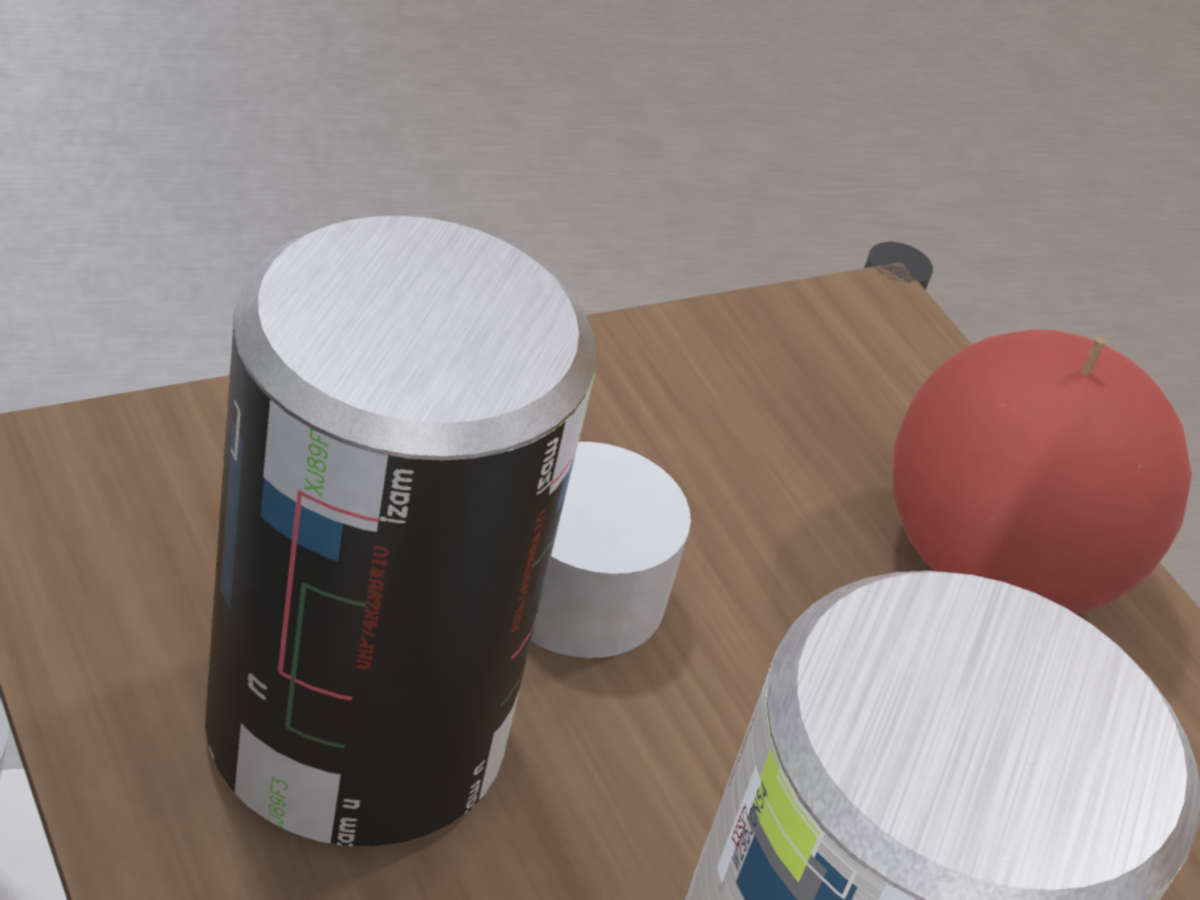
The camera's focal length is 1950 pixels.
Which is farther out, the cap at (611, 554) or the point at (13, 758)?
a) the cap at (611, 554) b) the point at (13, 758)
=> b
Which is farther out, the point at (1159, 653) or the point at (931, 853)?
a) the point at (931, 853) b) the point at (1159, 653)
=> b
Which is farther out, the can at (386, 521) or the point at (10, 750)?
a) the point at (10, 750) b) the can at (386, 521)
=> a
Which is farther out, the point at (822, 48) or the point at (365, 474)?
a) the point at (365, 474) b) the point at (822, 48)
=> b
How far do you reckon the can at (386, 521) is from the cap at (611, 554)?
a) 169 mm b) 113 mm c) 372 mm d) 250 mm
=> b
Work out how far the point at (469, 146) is from the camera's viewpoint.
a) 2409 mm b) 1303 mm c) 4456 mm
=> a
Give me the direct distance from the point at (822, 48) to the point at (1159, 653).
a) 2335 mm b) 3689 mm c) 1478 mm d) 5826 mm
=> a
